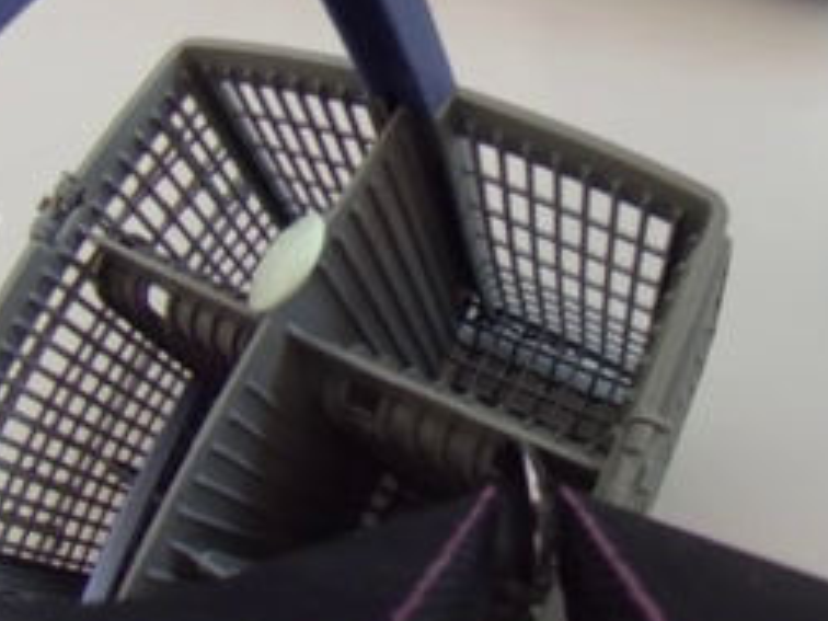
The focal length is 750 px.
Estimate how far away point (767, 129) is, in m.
0.293
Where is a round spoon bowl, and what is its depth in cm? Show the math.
Position in the image: (297, 267)
Edges: (251, 306), (325, 218)
Apparent size = sqrt((325 - 251)^2 + (306 - 218)^2) = 115 px
True size: about 2.4 cm
Depth = focal length * true size / apparent size = 750 * 2.4 / 115 = 15.7 cm
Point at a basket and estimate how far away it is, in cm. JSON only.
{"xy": [494, 271], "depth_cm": 21.5}
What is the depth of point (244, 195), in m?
0.207
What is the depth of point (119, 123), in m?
0.167
